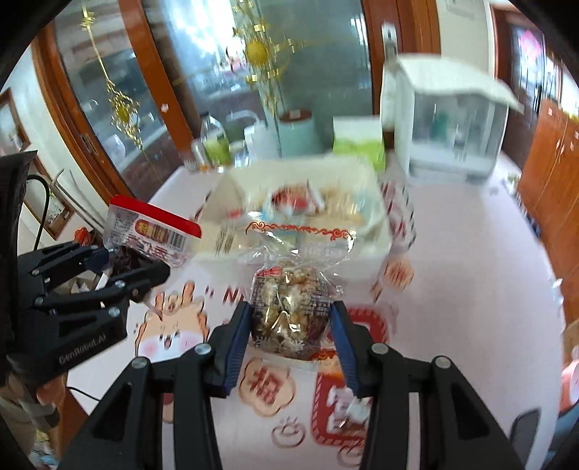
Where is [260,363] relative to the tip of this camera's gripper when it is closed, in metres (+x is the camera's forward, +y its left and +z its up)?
(0.153, 0.044, -0.126)

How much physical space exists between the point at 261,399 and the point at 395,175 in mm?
529

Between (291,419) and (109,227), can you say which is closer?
(109,227)

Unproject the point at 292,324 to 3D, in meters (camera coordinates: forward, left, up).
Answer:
(0.111, -0.001, -0.039)

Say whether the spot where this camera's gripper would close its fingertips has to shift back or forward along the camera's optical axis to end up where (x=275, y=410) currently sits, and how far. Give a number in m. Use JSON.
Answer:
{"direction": "forward", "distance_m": 0.108}

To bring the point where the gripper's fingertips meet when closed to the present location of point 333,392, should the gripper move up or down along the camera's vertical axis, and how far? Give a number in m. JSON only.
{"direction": "down", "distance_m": 0.151}

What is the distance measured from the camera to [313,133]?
50.1 cm

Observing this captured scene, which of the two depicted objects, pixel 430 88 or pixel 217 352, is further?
pixel 430 88

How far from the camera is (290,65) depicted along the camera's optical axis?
432mm

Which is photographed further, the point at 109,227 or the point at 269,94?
the point at 269,94

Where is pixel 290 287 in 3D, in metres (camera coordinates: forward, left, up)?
(0.117, 0.000, -0.021)

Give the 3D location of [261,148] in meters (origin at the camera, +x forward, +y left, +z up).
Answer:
(0.549, 0.077, 0.269)

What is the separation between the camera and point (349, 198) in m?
0.350

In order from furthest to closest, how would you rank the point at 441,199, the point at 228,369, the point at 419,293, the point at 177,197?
the point at 177,197 > the point at 441,199 > the point at 419,293 > the point at 228,369

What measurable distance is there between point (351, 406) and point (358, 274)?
7.39 inches

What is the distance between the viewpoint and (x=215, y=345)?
0.265ft

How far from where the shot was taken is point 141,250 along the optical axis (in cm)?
13.9

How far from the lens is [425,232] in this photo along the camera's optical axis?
36.0 cm

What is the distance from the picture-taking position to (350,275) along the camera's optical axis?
0.316 m

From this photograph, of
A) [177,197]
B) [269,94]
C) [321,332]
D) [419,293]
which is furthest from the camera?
[177,197]

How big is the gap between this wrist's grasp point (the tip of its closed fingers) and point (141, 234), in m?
0.121

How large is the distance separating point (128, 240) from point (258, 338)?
0.120 metres

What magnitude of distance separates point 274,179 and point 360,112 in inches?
12.96

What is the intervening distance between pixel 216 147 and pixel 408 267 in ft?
1.892

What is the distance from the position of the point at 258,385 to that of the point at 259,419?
51 mm

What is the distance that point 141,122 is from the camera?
1.169m

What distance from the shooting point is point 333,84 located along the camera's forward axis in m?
0.462
